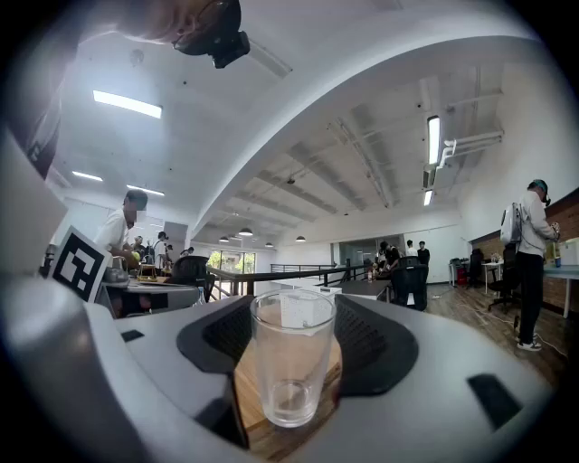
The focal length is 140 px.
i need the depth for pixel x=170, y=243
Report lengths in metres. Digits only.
3.853
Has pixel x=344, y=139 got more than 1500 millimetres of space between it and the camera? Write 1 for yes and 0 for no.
1
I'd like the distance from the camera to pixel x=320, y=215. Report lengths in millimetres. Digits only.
7236
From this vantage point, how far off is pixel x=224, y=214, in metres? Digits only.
5.933
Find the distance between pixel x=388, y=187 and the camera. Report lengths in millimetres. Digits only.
3912
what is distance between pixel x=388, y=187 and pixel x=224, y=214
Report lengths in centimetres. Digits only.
667.6
